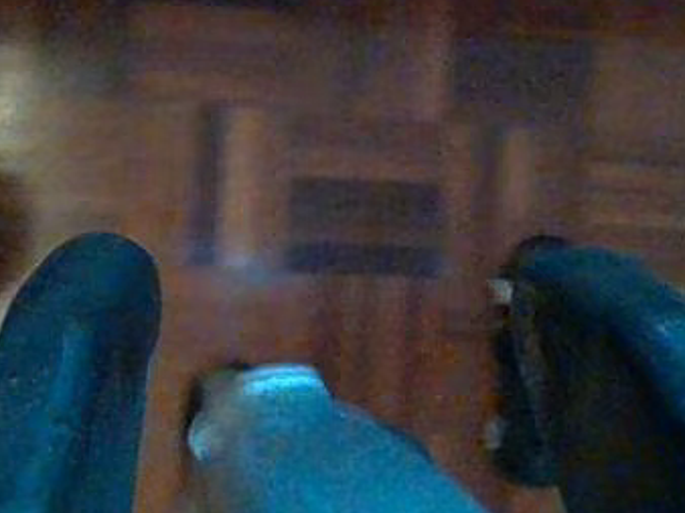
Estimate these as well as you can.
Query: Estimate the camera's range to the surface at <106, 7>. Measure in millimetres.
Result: ~602 mm.
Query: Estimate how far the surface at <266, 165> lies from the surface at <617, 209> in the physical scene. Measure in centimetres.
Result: ~29.2 cm.
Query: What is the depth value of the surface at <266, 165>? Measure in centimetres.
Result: ~63.6 cm.
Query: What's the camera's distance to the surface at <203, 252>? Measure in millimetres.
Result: ~634 mm.
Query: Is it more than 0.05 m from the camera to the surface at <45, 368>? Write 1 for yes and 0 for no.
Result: 1
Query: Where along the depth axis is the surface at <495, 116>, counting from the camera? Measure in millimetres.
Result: ~664 mm.
